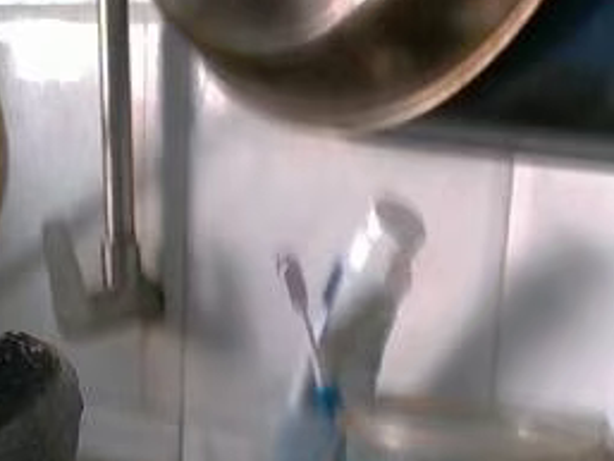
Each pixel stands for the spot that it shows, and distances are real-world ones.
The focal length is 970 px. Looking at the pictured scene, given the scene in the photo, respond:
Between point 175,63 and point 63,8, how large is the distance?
8.4 cm

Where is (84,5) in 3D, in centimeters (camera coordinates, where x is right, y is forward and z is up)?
(-12.9, 57.1, 12.9)

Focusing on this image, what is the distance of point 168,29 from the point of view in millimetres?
549

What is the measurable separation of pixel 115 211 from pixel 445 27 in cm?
22.1

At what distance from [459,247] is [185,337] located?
0.583ft

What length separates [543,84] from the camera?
41.5cm

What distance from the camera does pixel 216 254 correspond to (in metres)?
0.55

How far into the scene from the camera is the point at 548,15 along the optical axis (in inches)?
15.83

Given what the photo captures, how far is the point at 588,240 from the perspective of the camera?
455 mm

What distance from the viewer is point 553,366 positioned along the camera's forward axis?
46.8cm

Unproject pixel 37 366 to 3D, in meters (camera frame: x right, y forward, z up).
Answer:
(-0.025, 0.087, -0.013)

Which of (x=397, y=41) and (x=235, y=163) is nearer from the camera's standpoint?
(x=397, y=41)

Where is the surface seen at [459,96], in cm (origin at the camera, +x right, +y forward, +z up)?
(6.8, 43.4, 5.8)

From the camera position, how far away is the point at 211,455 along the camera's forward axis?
562mm

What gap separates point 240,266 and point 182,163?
6.8 cm

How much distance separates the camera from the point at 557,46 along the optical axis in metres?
0.41

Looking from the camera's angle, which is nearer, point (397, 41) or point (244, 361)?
point (397, 41)

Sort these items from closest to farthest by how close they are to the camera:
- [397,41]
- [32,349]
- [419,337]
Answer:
[32,349] → [397,41] → [419,337]

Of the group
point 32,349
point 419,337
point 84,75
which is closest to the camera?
point 32,349

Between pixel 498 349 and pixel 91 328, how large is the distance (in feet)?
0.71

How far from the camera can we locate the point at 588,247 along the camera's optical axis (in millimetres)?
456

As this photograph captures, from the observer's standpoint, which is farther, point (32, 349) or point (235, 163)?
point (235, 163)

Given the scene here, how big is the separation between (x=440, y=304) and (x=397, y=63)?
0.422 feet
